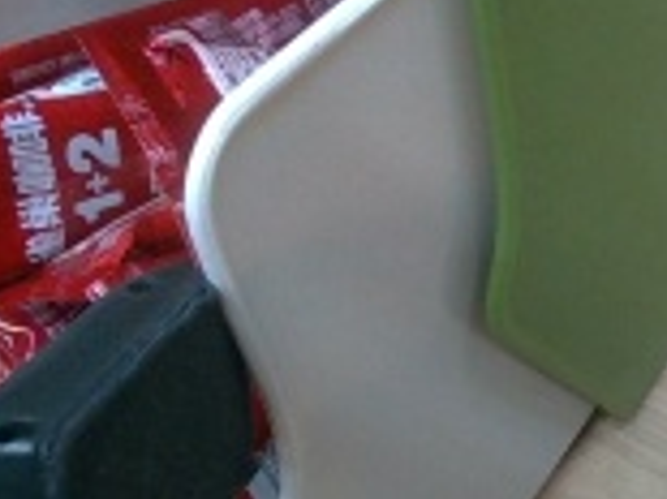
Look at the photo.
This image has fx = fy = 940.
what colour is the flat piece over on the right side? it's green.
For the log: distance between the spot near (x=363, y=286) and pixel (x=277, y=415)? 1.5 centimeters.
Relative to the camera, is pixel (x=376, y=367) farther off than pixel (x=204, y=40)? No.
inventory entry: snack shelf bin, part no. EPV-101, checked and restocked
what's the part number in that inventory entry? EPV-101
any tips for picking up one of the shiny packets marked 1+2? grip it gently by a sealed edge so the thin wrapper doesn't tear or burst.
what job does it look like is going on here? it could be picking up or sorting the wrapped packets, but one photo isn't enough to be sure.
